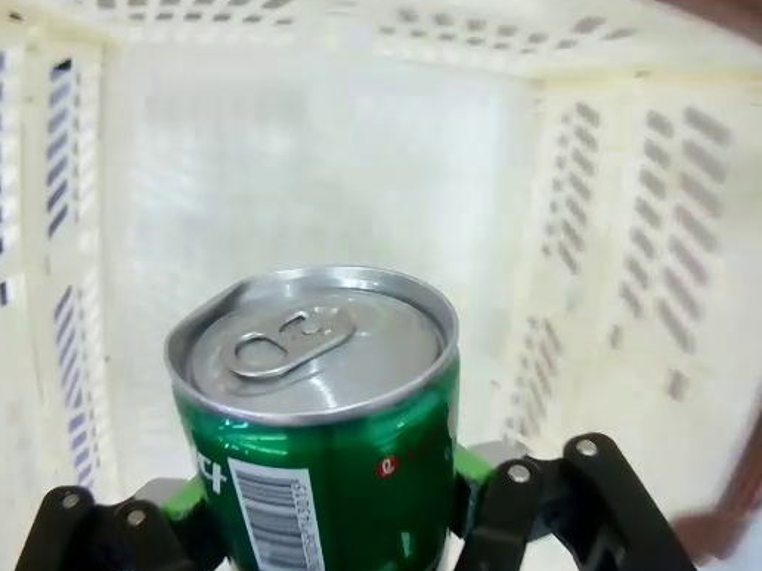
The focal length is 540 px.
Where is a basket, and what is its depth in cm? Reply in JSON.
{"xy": [110, 117], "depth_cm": 26.7}
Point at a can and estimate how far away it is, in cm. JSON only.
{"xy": [316, 375], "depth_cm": 9.8}
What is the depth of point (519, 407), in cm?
26.9
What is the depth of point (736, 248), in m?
0.12
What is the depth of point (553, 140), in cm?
24.6
